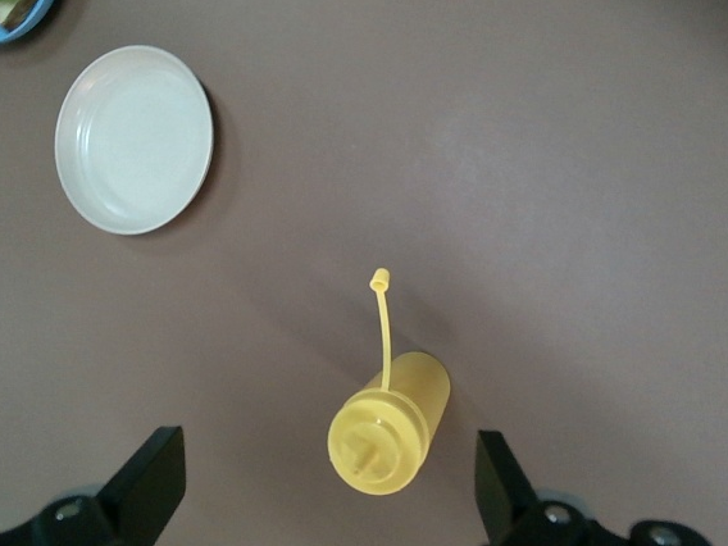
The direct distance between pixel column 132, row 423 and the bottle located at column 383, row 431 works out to 381 millimeters.
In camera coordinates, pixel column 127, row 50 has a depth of 518 millimeters.
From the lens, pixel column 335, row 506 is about 497 millimeters away.
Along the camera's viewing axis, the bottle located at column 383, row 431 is 302 millimeters out.
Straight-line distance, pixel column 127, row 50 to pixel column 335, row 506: 520 millimeters.
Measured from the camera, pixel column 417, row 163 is 464 millimeters away.
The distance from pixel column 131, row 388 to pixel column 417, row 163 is 399 millimeters.
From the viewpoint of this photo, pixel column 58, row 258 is 579 millimeters away.
